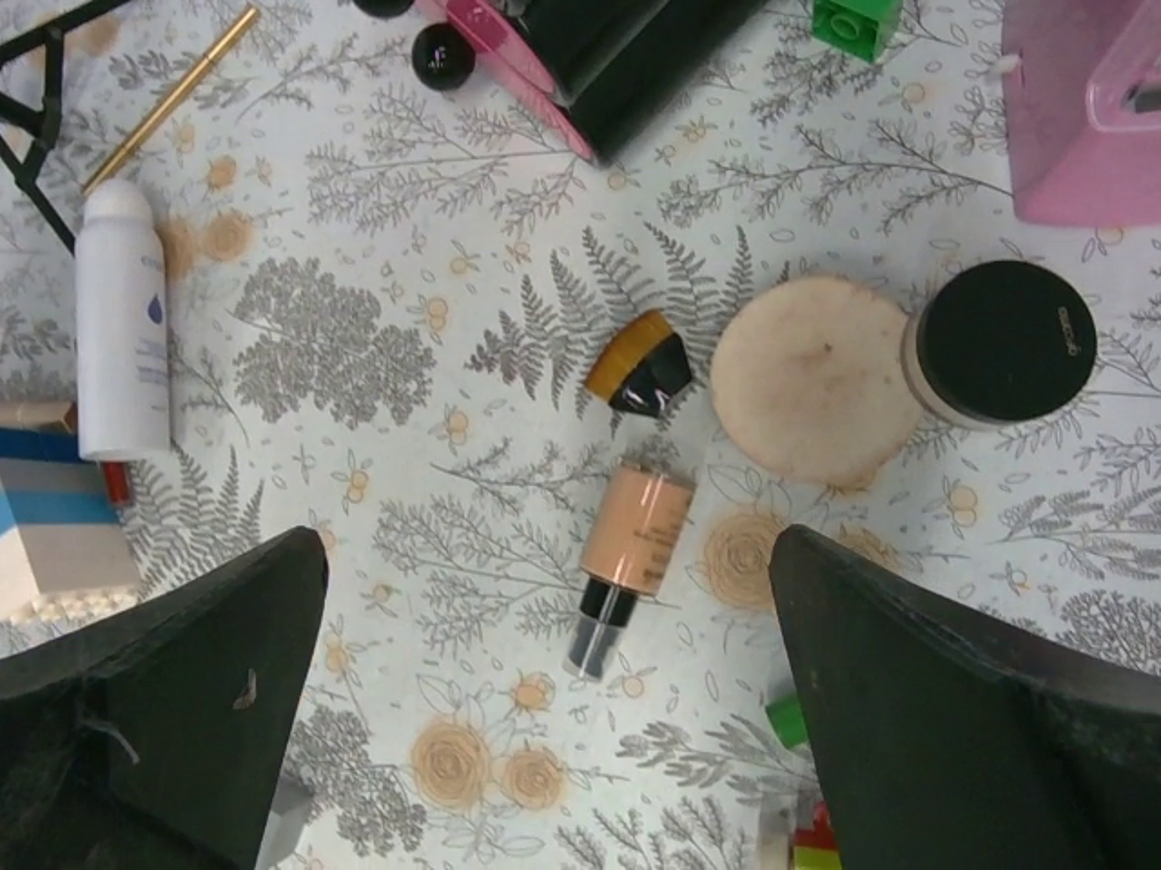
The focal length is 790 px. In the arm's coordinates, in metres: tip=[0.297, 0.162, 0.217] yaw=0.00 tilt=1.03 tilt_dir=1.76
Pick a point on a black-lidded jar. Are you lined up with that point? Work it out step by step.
Black-lidded jar: at (1000, 339)
Spot straight below the gripper: (696, 541)
Error right in the picture ≈ 0.120 m
Error up in the picture ≈ 0.073 m
Picture right, in the arm's axes = (cos(yaw), sin(yaw)) = (cos(0.00), sin(0.00)) = (1.000, 0.000)
Picture up, in the arm's axes = (-sin(yaw), cos(yaw)) = (0.000, 1.000)
Move = error right × picture right + error up × picture up = 0.120 × (1.000, 0.000) + 0.073 × (0.000, 1.000) = (0.120, 0.073) m
New position = tip + move = (0.297, 0.162) + (0.120, 0.073) = (0.417, 0.235) m
Length of the move = √(0.120² + 0.073²) = 0.140 m
Lined up (within 0.02 m)? 0.140 ≥ 0.02, so no
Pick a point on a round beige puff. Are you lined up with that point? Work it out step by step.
Round beige puff: at (808, 390)
Spot straight below the gripper: (696, 541)
Error right in the picture ≈ 0.050 m
Error up in the picture ≈ 0.062 m
Picture right, in the arm's axes = (cos(yaw), sin(yaw)) = (cos(0.00), sin(0.00)) = (1.000, 0.000)
Picture up, in the arm's axes = (-sin(yaw), cos(yaw)) = (0.000, 1.000)
Move = error right × picture right + error up × picture up = 0.050 × (1.000, 0.000) + 0.062 × (0.000, 1.000) = (0.050, 0.062) m
New position = tip + move = (0.297, 0.162) + (0.050, 0.062) = (0.347, 0.224) m
Length of the move = √(0.050² + 0.062²) = 0.080 m
Lined up (within 0.02 m)? 0.080 ≥ 0.02, so no
